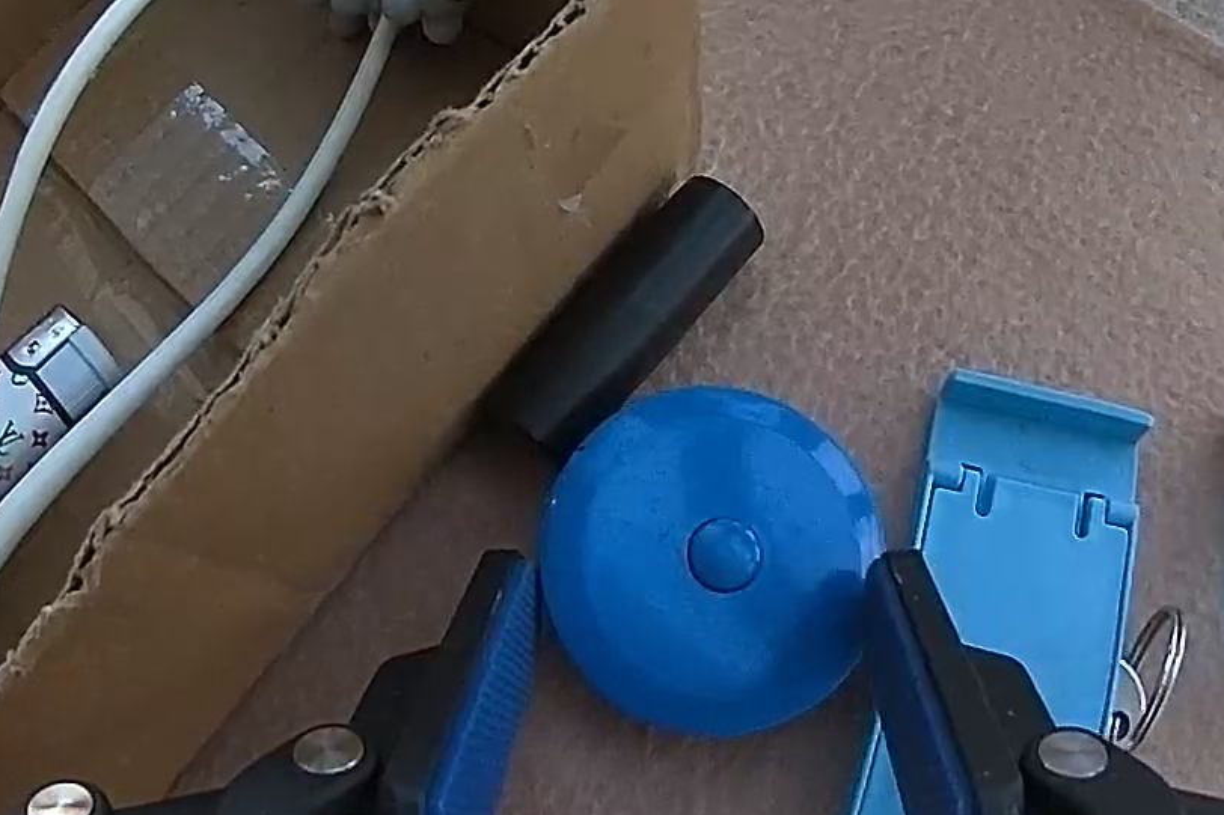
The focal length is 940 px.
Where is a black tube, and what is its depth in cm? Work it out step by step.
Location: (638, 311)
Edges: (520, 438), (734, 191)
Apparent size = √((734 − 520)² + (438 − 191)²) = 327 px
True size ≈ 5.2 cm
Distance = focal length × true size ÷ apparent size = 940 × 5.2 ÷ 327 = 14.9 cm
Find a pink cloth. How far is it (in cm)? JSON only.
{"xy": [1147, 134], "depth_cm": 17.5}
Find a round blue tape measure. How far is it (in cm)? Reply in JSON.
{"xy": [713, 559], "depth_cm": 11.7}
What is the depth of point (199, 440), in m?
0.080
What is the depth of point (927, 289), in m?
0.159
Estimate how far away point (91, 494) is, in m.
0.138
